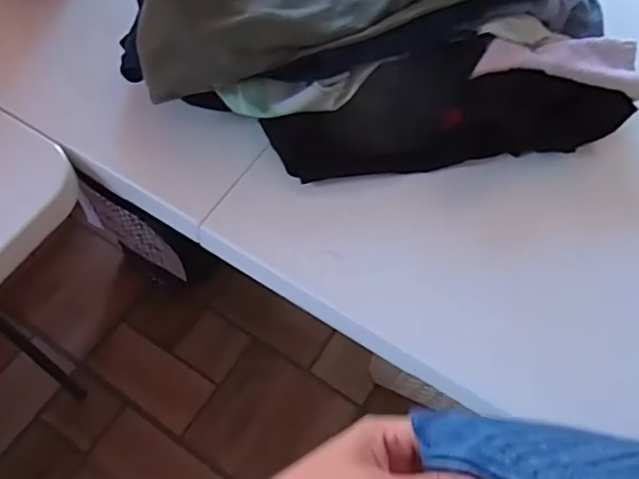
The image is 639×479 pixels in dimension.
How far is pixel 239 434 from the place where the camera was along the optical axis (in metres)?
1.21

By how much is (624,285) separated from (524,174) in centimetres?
18.8

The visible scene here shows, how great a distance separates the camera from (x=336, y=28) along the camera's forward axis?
67.1 cm

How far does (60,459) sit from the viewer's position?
113.9 centimetres

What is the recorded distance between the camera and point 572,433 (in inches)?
11.64

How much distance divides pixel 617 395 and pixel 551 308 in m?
0.13

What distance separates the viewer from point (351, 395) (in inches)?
52.58

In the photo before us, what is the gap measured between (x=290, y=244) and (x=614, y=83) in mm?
422

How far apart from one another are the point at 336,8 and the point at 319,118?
12.6 centimetres

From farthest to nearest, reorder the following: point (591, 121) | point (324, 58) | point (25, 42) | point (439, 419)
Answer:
point (25, 42), point (591, 121), point (324, 58), point (439, 419)

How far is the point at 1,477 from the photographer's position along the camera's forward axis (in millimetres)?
1101

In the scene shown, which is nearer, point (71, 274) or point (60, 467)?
point (60, 467)

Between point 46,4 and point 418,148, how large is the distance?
26.31 inches

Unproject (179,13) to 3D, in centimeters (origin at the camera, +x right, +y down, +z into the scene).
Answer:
(-16.2, -25.5, 63.1)

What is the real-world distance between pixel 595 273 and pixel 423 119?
302mm

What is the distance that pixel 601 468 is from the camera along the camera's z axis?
26.5 cm

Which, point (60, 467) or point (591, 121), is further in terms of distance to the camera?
point (60, 467)

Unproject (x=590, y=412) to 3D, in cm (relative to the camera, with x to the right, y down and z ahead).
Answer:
(33.5, 22.2, 77.8)

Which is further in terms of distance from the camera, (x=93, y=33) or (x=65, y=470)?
(x=65, y=470)

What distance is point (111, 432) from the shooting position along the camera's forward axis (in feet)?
3.76

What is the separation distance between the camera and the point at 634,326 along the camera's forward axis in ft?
2.58

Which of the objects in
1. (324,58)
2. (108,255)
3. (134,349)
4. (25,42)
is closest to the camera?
(324,58)

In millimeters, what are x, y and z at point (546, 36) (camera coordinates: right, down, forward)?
(269, -248, 761)
